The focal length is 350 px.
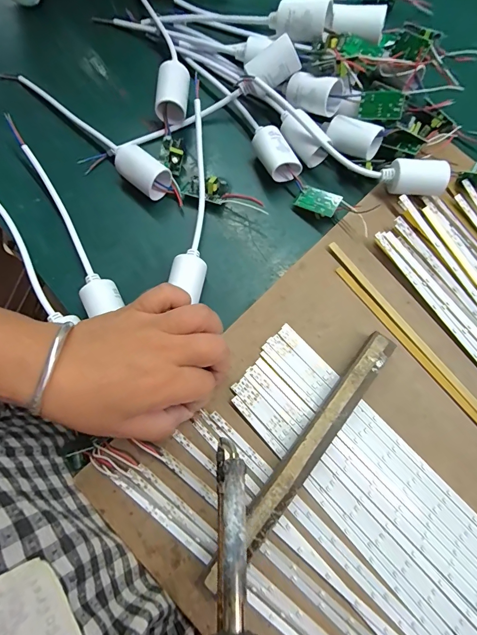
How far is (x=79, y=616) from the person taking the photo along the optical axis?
176 mm

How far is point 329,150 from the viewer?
0.992 ft

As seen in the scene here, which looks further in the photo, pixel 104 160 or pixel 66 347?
pixel 104 160

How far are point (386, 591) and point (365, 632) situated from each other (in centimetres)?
3.0

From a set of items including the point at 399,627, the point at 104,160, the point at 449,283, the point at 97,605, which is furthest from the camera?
the point at 104,160

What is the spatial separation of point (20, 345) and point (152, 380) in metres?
0.08

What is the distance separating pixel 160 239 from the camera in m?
0.31

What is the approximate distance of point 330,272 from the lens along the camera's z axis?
0.974ft

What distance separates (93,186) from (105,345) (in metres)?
0.18

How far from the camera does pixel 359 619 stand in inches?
9.31

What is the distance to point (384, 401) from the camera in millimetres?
271

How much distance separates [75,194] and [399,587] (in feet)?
1.34

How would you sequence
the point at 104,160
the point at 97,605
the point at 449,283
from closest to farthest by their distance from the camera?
1. the point at 97,605
2. the point at 449,283
3. the point at 104,160

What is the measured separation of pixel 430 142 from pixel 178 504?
36.9 centimetres

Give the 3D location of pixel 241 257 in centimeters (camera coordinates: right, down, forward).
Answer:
(0.3, -5.3, 30.8)

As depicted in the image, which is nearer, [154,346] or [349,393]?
[154,346]

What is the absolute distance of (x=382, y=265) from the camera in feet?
0.98

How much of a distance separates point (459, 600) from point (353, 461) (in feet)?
0.38

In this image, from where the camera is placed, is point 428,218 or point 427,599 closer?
point 427,599

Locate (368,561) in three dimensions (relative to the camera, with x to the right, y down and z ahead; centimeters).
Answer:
(9.5, 17.7, 24.7)

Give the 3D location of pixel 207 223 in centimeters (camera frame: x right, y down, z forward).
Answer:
(-2.7, -8.4, 31.3)

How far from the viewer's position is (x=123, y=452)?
26.3 cm

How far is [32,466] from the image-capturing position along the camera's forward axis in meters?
0.23
